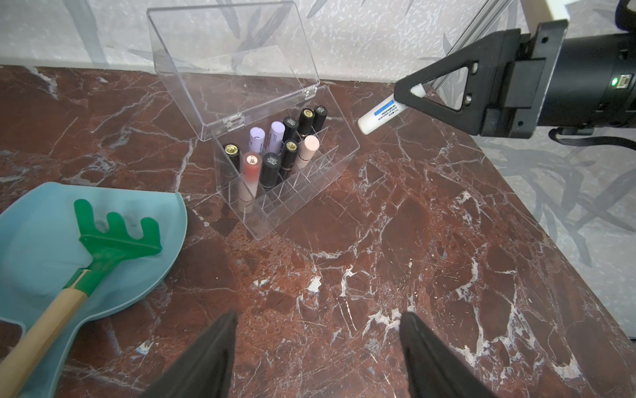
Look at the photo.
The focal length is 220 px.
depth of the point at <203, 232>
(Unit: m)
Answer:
Close to 0.263 m.
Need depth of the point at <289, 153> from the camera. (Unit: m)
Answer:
Estimated at 0.261 m.
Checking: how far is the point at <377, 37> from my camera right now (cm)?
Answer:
Around 52.1 cm.
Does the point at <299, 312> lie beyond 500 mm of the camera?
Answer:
no
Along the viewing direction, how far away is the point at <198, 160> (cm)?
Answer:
It's 30.5 cm away.
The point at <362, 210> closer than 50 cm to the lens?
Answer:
yes
